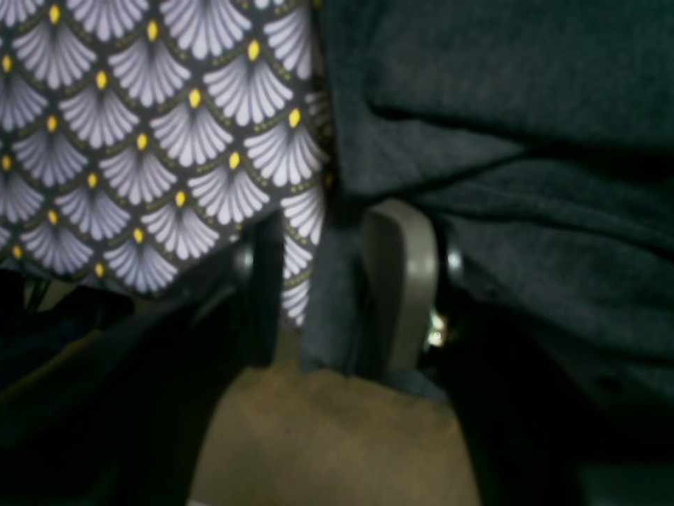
If you measured straight from pixel (387, 151) to the T-shirt at (583, 211) with a ruler, what would you get? A rough figure will do.

3 inches

The T-shirt at (583, 211) — depth? A rough figure will do.

5 inches

I need to know if pixel (122, 249) is closer than 3.2 inches to the camera.

no

